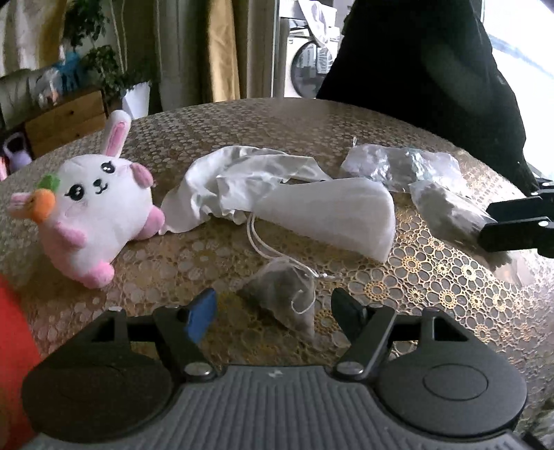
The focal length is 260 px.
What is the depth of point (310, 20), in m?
1.319
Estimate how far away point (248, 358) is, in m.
0.143
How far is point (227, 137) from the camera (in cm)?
37.5
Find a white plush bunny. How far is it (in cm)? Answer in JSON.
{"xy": [87, 210], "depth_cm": 14.0}
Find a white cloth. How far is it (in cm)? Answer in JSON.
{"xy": [345, 213], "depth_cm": 20.8}
